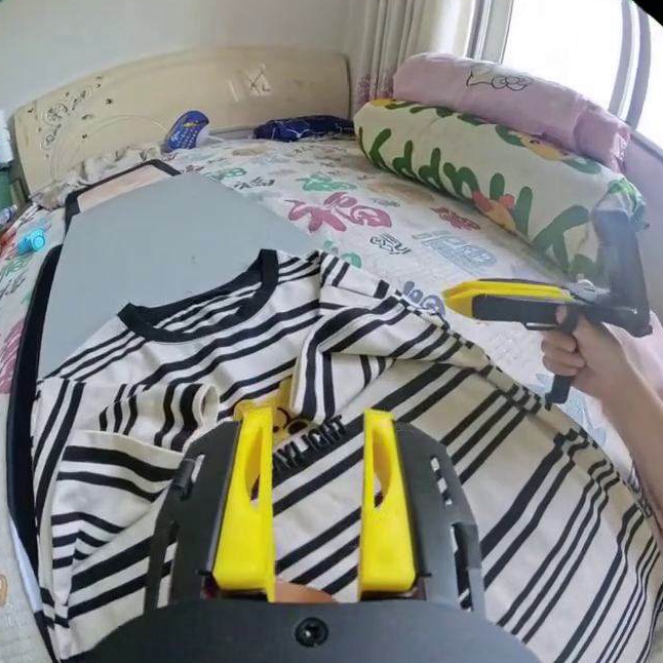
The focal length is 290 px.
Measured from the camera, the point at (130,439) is 9.4 inches away.
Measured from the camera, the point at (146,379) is 13.0 inches away.
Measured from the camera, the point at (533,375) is 16.4 inches away.
